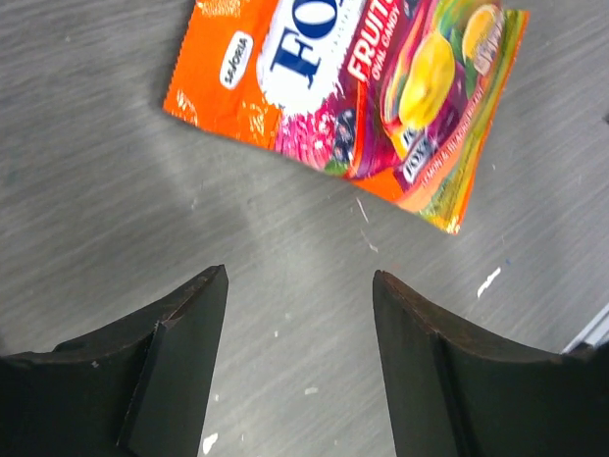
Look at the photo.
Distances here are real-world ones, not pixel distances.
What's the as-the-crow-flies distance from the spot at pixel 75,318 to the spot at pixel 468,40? About 23.8 centimetres.
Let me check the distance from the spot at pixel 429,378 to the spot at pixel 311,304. Approximately 13.9 centimetres.
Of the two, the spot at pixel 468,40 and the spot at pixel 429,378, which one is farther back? It would be the spot at pixel 468,40.
